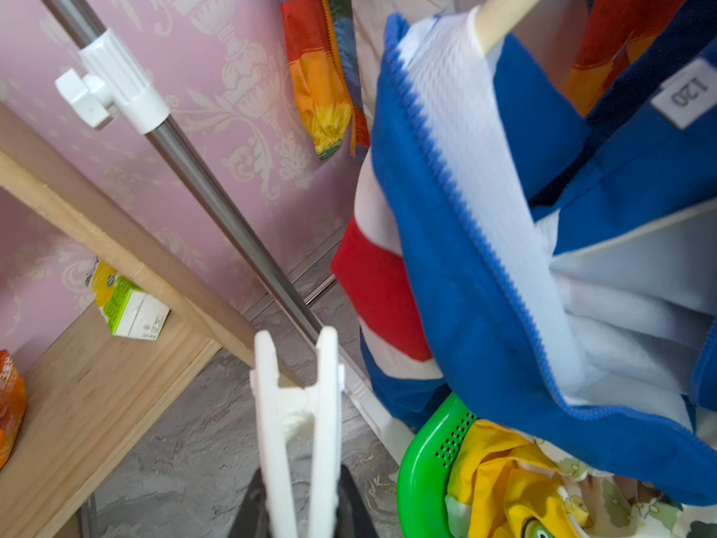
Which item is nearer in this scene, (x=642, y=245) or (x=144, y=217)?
(x=642, y=245)

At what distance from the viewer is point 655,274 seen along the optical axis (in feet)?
0.560

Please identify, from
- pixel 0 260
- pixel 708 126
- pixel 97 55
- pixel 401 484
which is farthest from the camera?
pixel 0 260

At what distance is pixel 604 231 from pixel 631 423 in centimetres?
7.7

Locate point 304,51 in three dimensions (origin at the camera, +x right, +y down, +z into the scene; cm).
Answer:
(-6.4, -23.2, 40.9)

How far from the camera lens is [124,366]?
313 millimetres

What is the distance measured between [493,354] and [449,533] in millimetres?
249

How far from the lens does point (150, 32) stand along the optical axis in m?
0.352

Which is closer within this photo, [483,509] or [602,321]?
[602,321]

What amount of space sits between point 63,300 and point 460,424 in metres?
0.489

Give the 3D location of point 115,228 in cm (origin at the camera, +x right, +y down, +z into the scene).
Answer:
(-18.4, -2.9, 24.4)

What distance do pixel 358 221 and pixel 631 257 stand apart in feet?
0.390

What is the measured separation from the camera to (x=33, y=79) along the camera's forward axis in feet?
1.001

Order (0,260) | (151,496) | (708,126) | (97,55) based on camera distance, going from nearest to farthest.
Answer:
(708,126) → (97,55) → (0,260) → (151,496)

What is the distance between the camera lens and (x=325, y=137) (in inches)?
18.83

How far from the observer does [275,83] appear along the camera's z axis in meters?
0.465

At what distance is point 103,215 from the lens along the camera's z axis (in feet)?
0.801

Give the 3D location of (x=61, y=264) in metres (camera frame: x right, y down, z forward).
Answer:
(-0.370, -0.006, 0.390)

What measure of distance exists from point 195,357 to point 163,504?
0.299 m

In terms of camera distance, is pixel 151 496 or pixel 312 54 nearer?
pixel 312 54

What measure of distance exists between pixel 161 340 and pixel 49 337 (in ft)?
0.817

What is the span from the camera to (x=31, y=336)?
1.316 ft

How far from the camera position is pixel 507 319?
0.459ft
